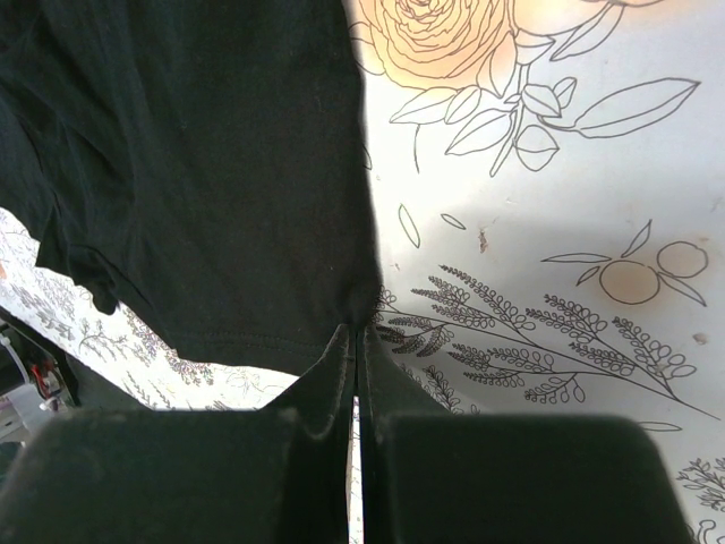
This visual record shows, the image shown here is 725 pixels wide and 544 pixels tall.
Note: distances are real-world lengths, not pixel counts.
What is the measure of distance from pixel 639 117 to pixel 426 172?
48 millimetres

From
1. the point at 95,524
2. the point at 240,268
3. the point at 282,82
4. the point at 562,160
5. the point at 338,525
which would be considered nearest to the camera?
the point at 95,524

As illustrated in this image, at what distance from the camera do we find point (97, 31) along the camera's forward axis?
0.171 meters

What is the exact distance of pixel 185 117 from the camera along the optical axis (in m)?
0.158

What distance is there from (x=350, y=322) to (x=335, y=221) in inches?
1.39

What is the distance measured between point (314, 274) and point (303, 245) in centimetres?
1.1

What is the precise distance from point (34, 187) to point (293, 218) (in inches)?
8.47

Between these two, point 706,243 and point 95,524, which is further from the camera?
point 706,243

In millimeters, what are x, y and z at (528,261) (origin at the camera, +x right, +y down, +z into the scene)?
(41, -4, 109)

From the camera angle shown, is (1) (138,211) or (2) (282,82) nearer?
(2) (282,82)

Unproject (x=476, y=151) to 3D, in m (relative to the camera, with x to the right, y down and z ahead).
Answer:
(0.027, -0.030, 0.105)

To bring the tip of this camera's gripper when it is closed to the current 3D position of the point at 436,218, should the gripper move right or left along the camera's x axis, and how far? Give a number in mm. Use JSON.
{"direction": "right", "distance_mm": 21}

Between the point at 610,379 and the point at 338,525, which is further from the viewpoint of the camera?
the point at 610,379

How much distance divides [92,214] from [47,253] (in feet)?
0.255

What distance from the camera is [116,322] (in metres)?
0.285

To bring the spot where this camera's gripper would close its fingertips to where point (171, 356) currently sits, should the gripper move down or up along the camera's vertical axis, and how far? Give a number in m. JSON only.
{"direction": "down", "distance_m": 0.027}

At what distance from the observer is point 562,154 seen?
0.095 metres

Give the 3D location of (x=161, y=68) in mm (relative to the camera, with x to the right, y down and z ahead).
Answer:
(-71, -73, 155)

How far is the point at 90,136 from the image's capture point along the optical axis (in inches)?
7.99

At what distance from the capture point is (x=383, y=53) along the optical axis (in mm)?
109

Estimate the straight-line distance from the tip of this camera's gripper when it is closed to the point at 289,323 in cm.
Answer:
3.6

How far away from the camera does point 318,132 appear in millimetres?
127

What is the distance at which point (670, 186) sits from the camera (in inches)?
3.38

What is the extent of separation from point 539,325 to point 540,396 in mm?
22

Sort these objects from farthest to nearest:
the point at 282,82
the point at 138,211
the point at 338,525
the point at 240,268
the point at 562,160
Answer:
the point at 138,211
the point at 240,268
the point at 282,82
the point at 562,160
the point at 338,525

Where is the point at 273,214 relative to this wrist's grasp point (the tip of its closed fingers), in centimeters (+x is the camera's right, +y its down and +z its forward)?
(-2.9, -4.0, 0.3)

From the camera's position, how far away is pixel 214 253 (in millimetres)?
183
